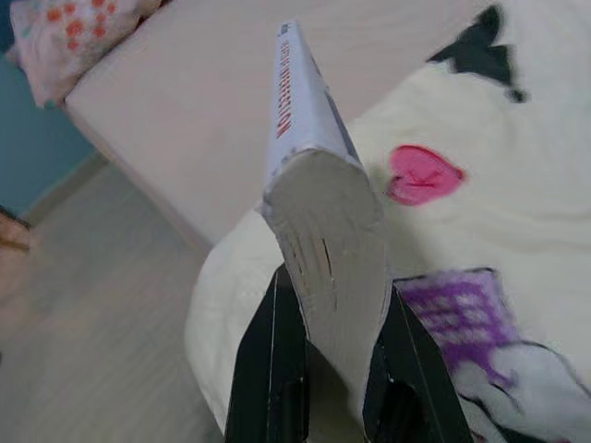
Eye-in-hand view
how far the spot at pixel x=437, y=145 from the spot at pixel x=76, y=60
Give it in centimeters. Around 96.1 centimeters, point to point.
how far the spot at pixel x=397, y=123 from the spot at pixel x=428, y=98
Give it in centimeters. Around 4.6 centimeters, point to point.
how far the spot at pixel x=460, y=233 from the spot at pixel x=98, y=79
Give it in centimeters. Around 94.2 centimeters, point to point.
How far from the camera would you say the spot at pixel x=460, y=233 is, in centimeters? 31.7 centimeters from the camera.
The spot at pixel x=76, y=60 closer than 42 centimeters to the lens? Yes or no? no
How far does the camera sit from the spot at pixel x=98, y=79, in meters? Around 0.928 meters.
